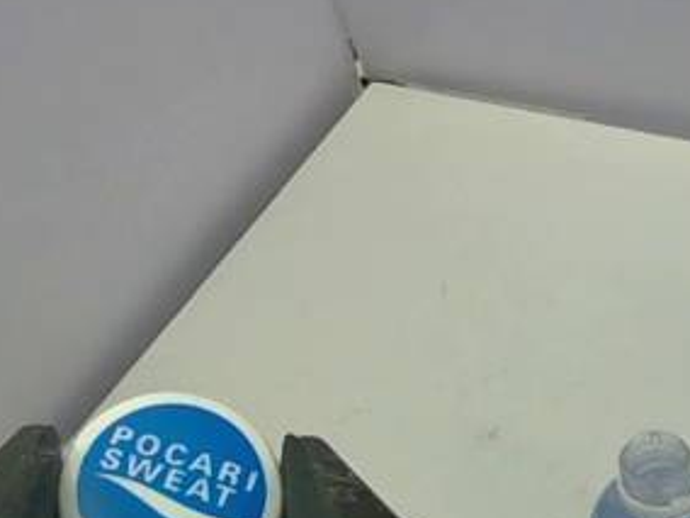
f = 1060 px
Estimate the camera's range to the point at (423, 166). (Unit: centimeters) 88.7 cm
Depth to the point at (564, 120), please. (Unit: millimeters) 874 mm
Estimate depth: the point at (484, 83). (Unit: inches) 35.7 in
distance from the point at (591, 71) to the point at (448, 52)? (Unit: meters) 0.125 m
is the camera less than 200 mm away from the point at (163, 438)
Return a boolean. true
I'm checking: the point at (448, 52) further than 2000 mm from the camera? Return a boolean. false
